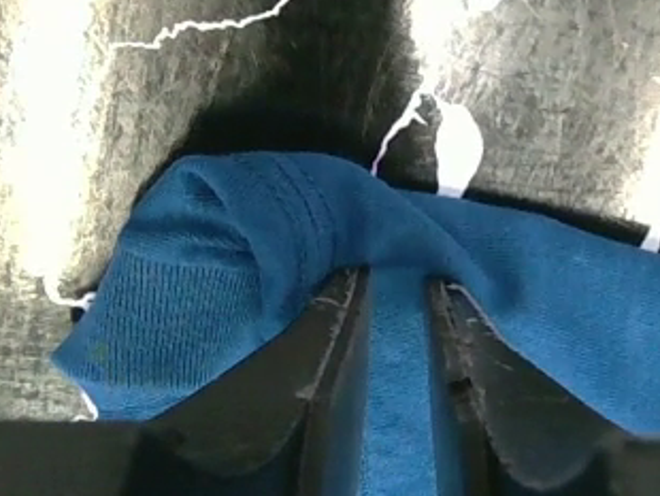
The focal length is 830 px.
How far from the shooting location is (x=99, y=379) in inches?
5.76

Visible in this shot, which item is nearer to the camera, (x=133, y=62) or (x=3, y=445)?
(x=3, y=445)

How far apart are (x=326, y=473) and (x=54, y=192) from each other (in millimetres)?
86

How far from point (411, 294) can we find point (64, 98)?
0.07 m

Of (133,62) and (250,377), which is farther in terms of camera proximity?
(133,62)

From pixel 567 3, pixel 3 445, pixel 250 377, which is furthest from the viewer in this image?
pixel 567 3

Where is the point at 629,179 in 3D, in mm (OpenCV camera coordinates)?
(56, -13, 150)

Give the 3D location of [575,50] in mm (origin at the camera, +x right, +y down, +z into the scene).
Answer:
(42, -34, 136)

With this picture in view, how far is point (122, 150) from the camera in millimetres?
141

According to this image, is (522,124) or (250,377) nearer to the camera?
(250,377)

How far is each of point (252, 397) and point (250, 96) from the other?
0.203 ft

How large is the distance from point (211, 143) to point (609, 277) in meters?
0.08

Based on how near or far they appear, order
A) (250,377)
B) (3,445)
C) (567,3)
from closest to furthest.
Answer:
(3,445) < (250,377) < (567,3)

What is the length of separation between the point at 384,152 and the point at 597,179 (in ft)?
0.13

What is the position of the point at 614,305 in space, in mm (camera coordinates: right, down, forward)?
(53, 11, 151)

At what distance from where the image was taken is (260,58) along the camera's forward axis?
13.4 centimetres

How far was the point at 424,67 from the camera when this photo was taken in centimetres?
13.6

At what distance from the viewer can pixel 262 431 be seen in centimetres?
8.1

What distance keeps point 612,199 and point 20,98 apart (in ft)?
0.34

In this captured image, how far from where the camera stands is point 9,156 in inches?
5.54

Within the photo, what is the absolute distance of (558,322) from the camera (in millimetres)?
148

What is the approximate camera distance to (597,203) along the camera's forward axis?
152 mm

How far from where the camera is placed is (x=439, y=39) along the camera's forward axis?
0.13m
